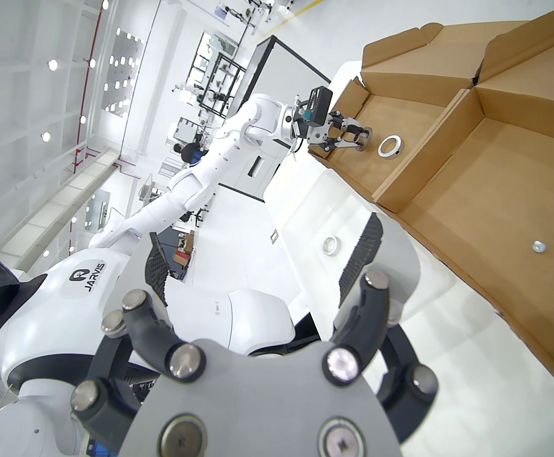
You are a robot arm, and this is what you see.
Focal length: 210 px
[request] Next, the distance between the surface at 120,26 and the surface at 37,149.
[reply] About 3.424 m
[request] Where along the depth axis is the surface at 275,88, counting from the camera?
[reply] About 0.949 m
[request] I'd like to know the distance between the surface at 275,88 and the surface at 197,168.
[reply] About 0.662 m
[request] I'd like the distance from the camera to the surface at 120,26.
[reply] About 4.532 m
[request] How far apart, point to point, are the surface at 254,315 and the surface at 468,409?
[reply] About 0.432 m
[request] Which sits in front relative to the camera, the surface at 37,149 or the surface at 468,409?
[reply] The surface at 468,409
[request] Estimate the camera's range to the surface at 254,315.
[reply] About 0.545 m
